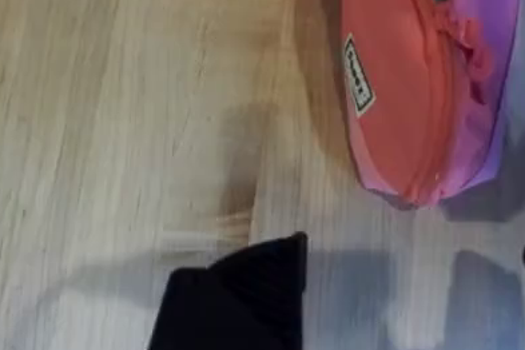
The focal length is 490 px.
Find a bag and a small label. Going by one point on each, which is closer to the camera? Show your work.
Bag: pixel (426, 50), depth ≈ 20.1 cm
Small label: pixel (356, 75), depth ≈ 24.8 cm
Depths: 20.1 < 24.8
Closer to the camera: bag
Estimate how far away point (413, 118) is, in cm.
21.7
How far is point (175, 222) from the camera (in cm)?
26.1
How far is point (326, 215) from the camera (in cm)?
27.0
